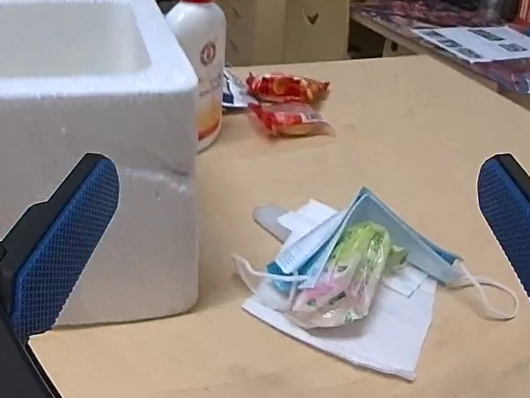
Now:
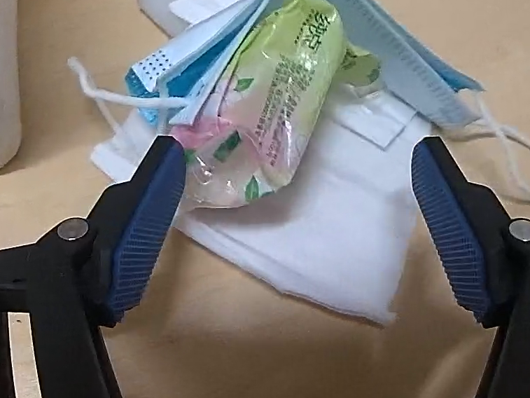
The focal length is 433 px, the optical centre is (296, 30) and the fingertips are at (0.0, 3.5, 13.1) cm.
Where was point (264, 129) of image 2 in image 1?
[352, 289]
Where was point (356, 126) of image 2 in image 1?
[392, 286]
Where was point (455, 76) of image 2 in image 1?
[448, 255]
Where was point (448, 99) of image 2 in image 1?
[445, 267]
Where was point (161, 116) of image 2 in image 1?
[292, 285]
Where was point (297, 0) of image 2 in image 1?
[367, 227]
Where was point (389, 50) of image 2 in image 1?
[412, 245]
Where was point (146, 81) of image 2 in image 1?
[284, 268]
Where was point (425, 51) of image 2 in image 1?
[431, 244]
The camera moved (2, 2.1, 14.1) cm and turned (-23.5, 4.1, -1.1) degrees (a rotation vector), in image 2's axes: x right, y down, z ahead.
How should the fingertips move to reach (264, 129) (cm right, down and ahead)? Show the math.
Match in image 1: (352, 289)
Lens distortion: too large to triangulate
Depth by eye: about 11.8 cm
Right of the camera = (x - centre x) * depth / focal length = (264 - 296) * 11.8 / 433 = -0.9 cm
Down from the camera = (y - centre y) * depth / focal length = (129 - 30) * 11.8 / 433 = 2.7 cm
Offset = (right, down, depth) - fingertips = (-0.9, 2.7, 11.8) - (0.0, 3.5, 13.1) = (-0.9, -0.8, -1.3) cm
If I closed now, would that point be between the fingertips? maybe
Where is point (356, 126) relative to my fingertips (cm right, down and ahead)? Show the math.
Match in image 1: (392, 286)
Lens distortion: too large to triangulate
Depth by eye: about 16.3 cm
Right of the camera = (x - centre x) * depth / focal length = (356 - 296) * 16.3 / 433 = 2.3 cm
Down from the camera = (y - centre y) * depth / focal length = (126 - 30) * 16.3 / 433 = 3.6 cm
Offset = (right, down, depth) - fingertips = (2.3, 3.6, 16.3) - (0.0, 3.5, 13.1) = (2.3, 0.1, 3.2) cm
If I closed now, would that point be between the fingertips? no
